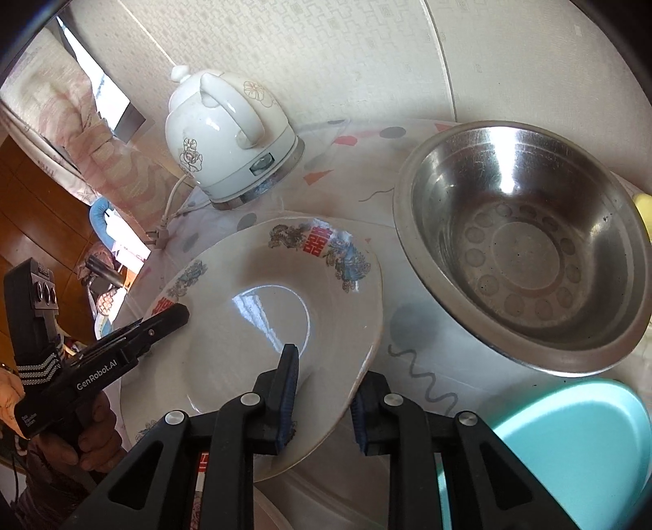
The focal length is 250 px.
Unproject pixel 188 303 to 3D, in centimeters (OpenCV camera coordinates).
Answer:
(-11.4, 1.6, 19.3)

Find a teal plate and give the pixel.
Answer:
[571,449]

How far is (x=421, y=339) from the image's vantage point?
0.14 m

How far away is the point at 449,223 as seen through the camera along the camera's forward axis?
14.9cm

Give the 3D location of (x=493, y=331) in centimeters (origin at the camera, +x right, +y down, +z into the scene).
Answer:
(6.4, 1.7, 7.6)

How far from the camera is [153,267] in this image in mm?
330

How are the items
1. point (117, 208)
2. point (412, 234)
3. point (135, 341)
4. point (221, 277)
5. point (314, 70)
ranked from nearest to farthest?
point (412, 234), point (135, 341), point (221, 277), point (314, 70), point (117, 208)

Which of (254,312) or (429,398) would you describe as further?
(254,312)

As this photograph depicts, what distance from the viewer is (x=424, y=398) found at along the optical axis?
11.9cm

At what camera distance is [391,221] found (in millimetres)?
184

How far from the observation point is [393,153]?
0.729 feet

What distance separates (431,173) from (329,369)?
12.9 centimetres

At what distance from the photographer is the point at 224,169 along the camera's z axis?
0.807ft

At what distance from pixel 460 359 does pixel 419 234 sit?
0.07 meters

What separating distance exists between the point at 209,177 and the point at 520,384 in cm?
33.8

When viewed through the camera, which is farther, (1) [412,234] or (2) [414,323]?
(2) [414,323]

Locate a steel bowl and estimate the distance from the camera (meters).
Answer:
[522,253], 0.128 meters

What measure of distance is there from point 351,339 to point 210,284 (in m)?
0.14

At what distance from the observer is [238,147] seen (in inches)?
9.03
